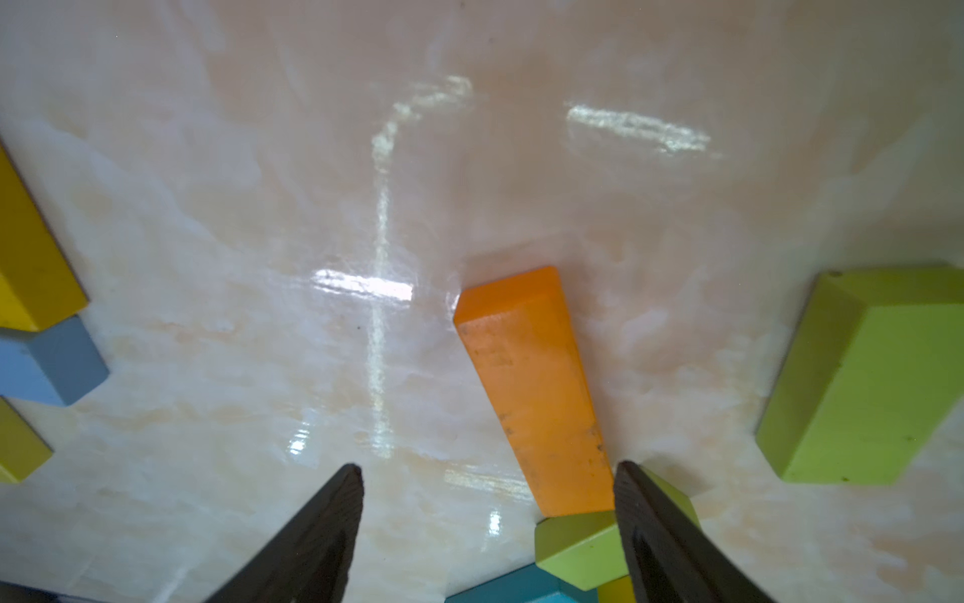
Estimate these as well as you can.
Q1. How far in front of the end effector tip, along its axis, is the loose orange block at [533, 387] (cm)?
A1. 1.2

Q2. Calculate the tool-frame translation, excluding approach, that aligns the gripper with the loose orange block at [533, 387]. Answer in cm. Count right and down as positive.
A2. +1.4, -2.4

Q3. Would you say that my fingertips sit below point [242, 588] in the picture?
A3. no

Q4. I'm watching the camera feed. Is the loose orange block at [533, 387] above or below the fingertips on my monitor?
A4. above

